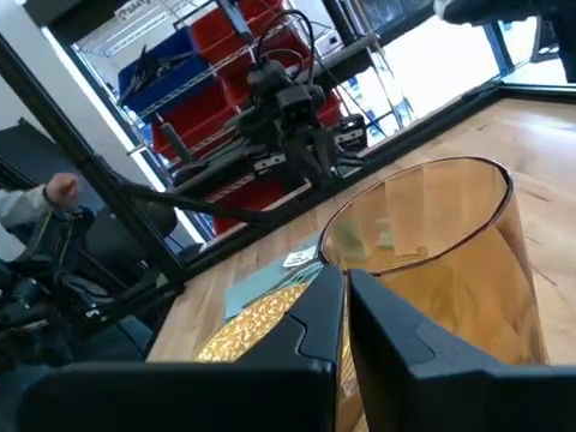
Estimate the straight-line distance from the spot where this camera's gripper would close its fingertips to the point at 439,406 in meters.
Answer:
0.061

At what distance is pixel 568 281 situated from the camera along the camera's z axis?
282 mm

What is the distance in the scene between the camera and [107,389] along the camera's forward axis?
1.35 inches

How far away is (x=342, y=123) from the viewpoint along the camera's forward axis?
578mm

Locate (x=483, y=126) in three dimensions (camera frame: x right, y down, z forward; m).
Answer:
(0.330, -0.151, 0.637)

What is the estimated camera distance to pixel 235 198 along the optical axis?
904 millimetres

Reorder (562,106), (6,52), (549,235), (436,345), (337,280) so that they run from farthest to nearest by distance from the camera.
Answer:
(6,52) > (562,106) > (549,235) > (337,280) > (436,345)

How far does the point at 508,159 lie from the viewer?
0.492 m

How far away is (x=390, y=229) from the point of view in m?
0.198

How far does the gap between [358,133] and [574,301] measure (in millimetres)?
390

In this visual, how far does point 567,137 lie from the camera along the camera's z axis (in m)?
0.458

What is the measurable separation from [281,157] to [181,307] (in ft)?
1.043

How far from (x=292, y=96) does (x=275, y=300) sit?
0.929 ft

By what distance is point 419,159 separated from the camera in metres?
0.674

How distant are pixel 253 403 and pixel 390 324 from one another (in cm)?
4.1

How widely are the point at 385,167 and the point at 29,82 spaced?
646mm

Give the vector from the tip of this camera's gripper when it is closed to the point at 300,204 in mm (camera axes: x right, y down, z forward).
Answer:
(10, -41, 652)

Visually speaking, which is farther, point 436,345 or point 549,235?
point 549,235

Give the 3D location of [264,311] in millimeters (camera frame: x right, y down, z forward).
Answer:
(-28, 116, 476)

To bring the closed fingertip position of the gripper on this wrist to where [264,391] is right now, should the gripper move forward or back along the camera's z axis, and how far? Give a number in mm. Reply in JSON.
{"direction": "back", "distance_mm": 74}

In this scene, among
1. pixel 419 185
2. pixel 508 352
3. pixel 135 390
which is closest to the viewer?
pixel 135 390

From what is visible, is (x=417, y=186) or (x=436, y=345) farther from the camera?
(x=417, y=186)

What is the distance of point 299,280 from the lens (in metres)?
0.524

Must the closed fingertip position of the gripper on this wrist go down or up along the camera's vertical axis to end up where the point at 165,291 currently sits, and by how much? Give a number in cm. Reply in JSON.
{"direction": "down", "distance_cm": 13.2}

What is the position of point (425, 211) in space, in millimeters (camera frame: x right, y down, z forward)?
(72, -2, 199)

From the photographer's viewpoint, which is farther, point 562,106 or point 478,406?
point 562,106

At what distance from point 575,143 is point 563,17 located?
0.348 metres
